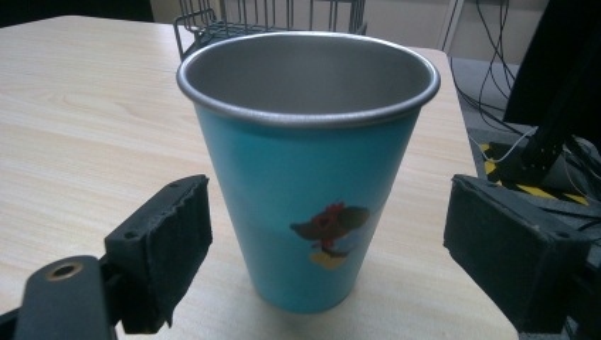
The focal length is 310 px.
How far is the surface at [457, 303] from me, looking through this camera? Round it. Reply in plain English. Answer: It's roughly 16cm from the lens.
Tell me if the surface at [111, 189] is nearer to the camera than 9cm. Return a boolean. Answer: false
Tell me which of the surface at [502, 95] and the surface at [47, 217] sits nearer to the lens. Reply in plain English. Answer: The surface at [47, 217] is closest.
